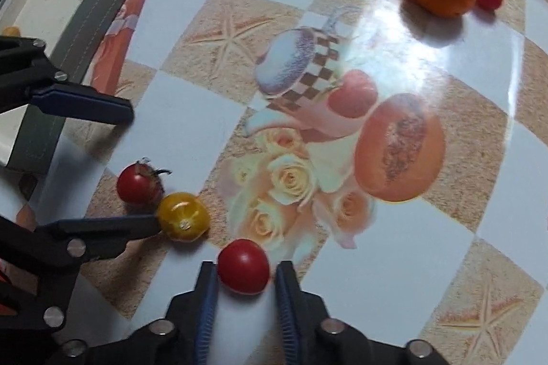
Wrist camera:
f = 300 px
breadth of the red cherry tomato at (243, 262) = 0.8 inches
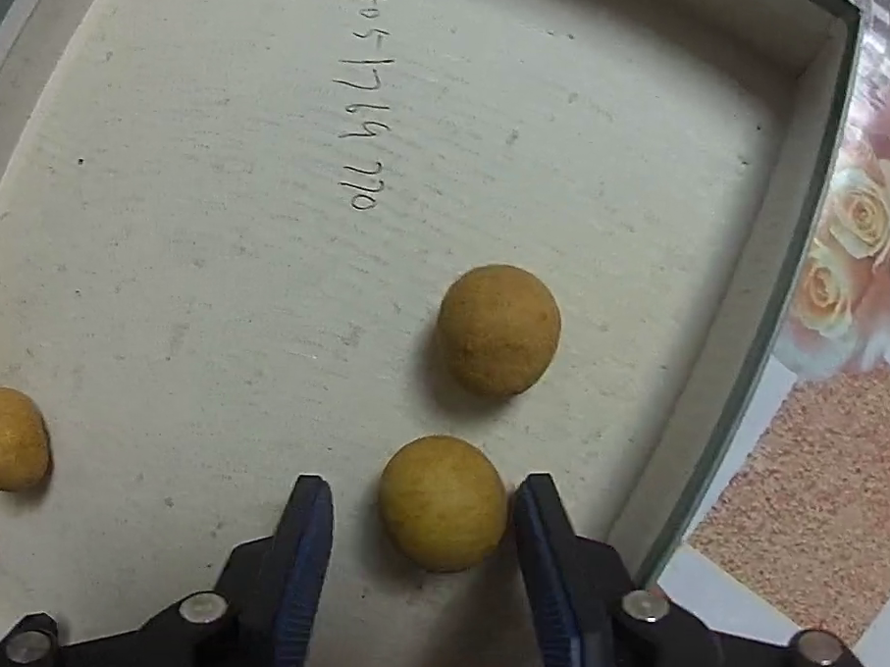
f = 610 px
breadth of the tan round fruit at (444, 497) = 0.9 inches
